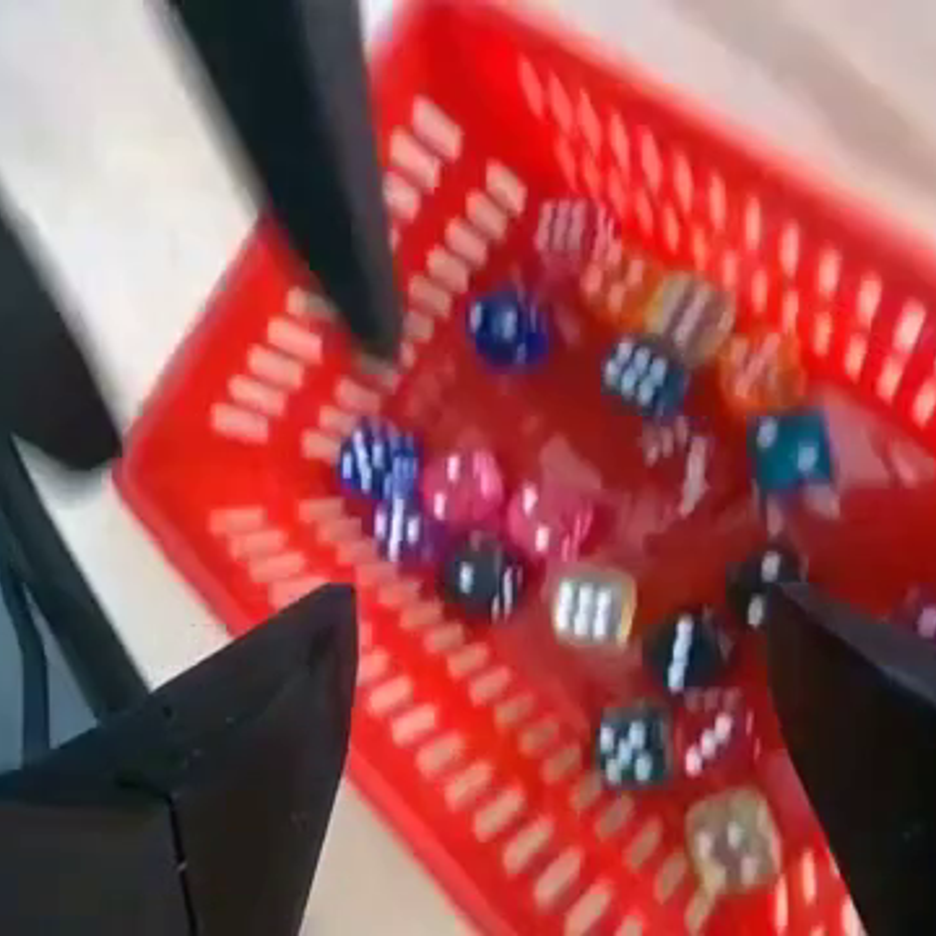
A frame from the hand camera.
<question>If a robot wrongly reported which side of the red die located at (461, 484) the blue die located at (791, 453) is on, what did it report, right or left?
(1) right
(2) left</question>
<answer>2</answer>
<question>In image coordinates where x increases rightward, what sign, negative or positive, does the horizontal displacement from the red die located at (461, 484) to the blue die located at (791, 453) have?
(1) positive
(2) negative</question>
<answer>1</answer>
